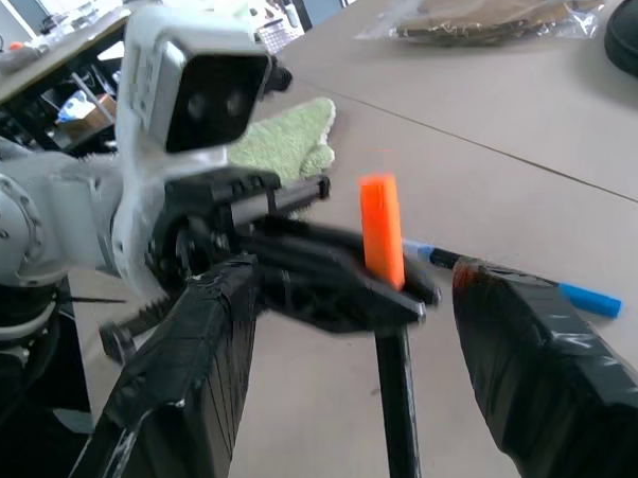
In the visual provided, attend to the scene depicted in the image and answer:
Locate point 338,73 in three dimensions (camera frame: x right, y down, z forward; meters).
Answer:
(0.027, -0.222, 0.558)

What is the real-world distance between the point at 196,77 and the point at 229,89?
16mm

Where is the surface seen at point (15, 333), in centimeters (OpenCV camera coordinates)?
(-18.5, 5.8, 24.8)

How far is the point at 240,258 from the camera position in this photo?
0.10 meters

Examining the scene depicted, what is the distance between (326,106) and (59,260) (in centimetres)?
33.3

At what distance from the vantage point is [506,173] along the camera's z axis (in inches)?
12.83

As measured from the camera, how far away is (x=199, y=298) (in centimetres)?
7.5

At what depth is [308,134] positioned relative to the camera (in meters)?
0.43

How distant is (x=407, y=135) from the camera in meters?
0.41

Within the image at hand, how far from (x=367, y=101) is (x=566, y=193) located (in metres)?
0.26

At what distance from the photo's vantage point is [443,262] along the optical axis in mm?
280

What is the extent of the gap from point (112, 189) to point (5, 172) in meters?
0.07

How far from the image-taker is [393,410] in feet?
0.36

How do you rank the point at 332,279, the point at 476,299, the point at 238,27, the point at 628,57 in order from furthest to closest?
the point at 628,57 > the point at 238,27 > the point at 332,279 > the point at 476,299

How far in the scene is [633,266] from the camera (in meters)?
0.24

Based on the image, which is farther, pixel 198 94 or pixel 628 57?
pixel 628 57

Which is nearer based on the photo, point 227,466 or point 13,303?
point 227,466
